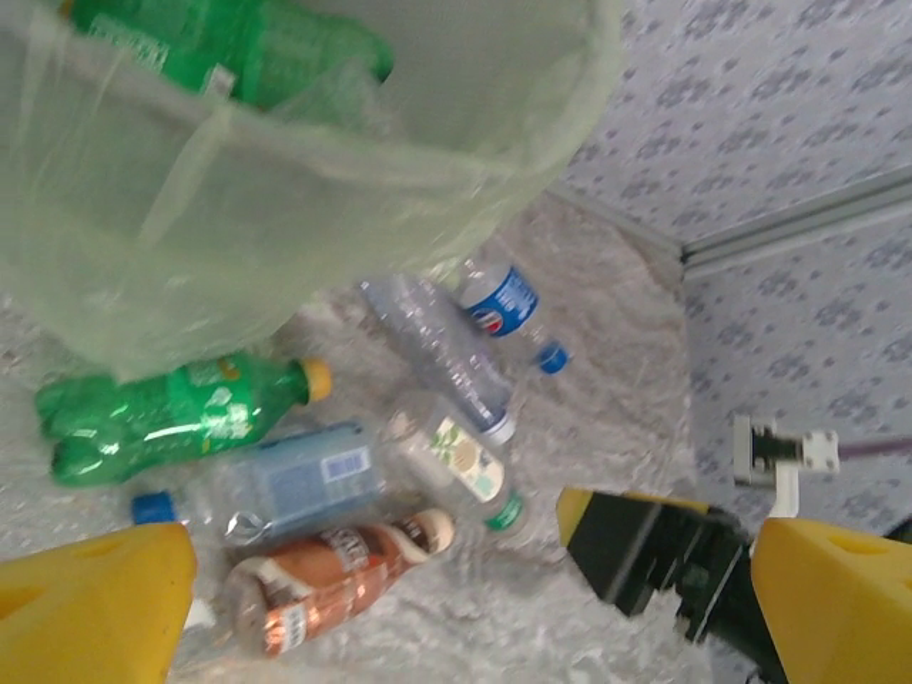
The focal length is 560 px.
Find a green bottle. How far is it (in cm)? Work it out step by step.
Location: (116, 431)
Edge pixels: (49, 438), (327, 395)
Size in pixels = √((327 − 49)² + (438 − 395)²) = 281 px
Actual size ≈ 15.5 cm
Distance = focal length × actual size ÷ size in pixels = 560 × 15.5 ÷ 281 = 30.9 cm
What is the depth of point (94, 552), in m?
0.079
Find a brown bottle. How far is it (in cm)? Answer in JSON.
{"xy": [289, 594], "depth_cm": 31.9}
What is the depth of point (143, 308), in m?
0.122
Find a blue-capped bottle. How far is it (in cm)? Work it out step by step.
Location: (495, 292)
Edge pixels: (491, 334), (537, 295)
Size in pixels = √((537 − 491)² + (334 − 295)²) = 60 px
Actual size ≈ 5.5 cm
Distance = focal length × actual size ÷ size in pixels = 560 × 5.5 ÷ 60 = 51.3 cm
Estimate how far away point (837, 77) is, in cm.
50.5
